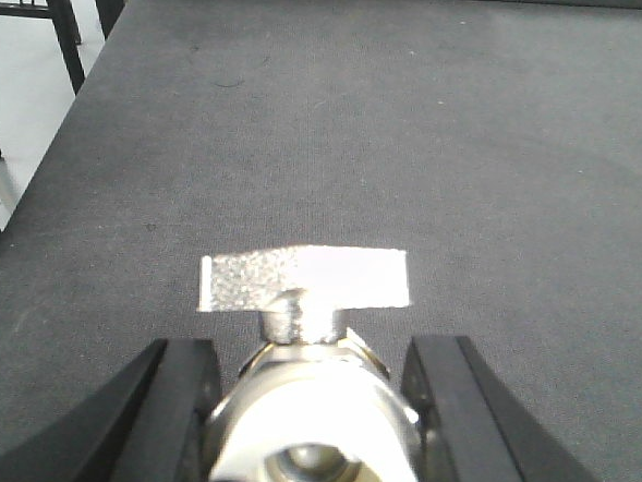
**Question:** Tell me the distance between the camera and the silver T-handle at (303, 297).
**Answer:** Around 0.112 m.

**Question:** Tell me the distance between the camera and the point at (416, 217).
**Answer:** The depth is 0.538 m.

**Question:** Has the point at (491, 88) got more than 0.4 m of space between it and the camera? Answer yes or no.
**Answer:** Yes.

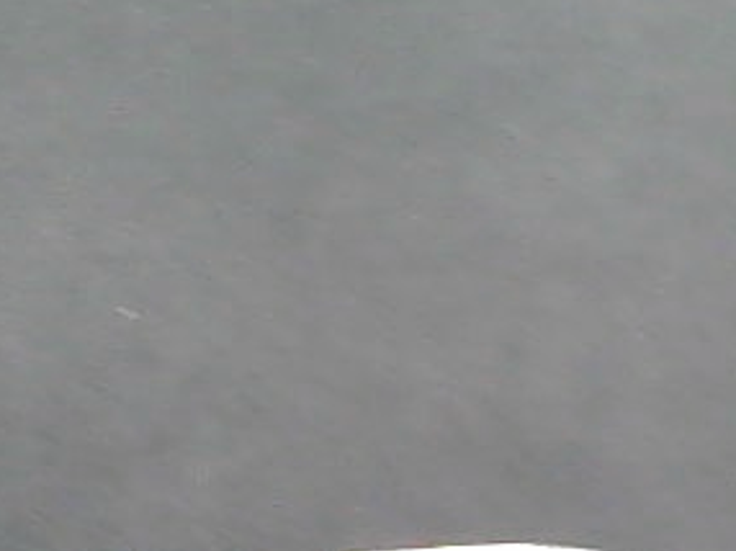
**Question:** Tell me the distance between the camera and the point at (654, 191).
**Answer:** Around 0.512 m.

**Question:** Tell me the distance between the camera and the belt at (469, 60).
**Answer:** The depth is 0.573 m.

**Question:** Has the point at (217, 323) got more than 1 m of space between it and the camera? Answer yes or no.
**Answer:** No.

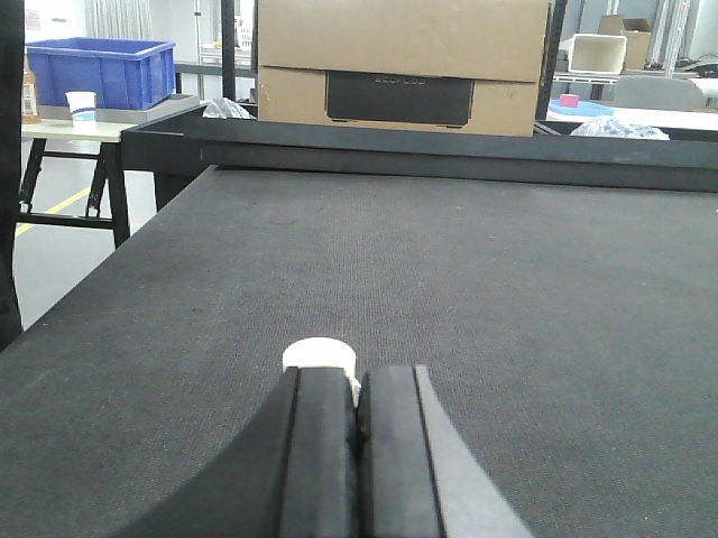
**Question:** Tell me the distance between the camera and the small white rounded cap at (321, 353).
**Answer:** Around 0.363 m.

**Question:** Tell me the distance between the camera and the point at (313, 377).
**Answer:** The depth is 0.099 m.

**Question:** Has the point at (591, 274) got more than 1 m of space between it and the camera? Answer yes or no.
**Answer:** No.

